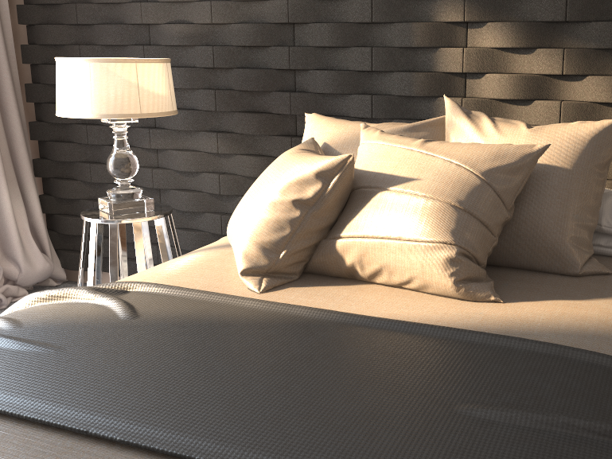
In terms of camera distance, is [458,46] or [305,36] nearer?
[458,46]

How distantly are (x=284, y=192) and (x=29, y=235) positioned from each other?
2333 mm

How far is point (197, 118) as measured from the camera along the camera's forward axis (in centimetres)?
344

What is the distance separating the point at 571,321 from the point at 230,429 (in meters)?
0.88

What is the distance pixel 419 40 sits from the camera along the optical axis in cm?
280

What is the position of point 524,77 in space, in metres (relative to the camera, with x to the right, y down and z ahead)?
(0.85, -0.59, 2.62)

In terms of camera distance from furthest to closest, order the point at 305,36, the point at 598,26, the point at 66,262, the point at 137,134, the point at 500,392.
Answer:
the point at 66,262 > the point at 137,134 > the point at 305,36 > the point at 598,26 > the point at 500,392

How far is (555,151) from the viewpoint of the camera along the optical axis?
204 cm

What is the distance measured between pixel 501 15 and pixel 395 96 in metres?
0.55

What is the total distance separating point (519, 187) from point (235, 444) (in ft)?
3.73

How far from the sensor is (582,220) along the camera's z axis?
2.00m

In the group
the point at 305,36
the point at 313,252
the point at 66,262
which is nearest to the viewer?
the point at 313,252

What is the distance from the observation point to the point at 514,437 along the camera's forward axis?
1.15 metres

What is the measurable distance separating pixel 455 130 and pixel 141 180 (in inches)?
76.4

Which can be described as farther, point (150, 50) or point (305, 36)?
point (150, 50)

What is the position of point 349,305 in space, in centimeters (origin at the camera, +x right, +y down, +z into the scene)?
(11, 20, 184)

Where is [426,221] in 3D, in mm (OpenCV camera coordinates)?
(321, -21, 1858)

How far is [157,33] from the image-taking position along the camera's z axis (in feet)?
11.4

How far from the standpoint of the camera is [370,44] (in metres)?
2.95

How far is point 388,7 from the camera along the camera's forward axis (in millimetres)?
2847

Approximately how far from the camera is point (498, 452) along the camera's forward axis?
44.0 inches

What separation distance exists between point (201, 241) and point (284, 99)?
869 mm

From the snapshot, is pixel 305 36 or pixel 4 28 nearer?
pixel 305 36
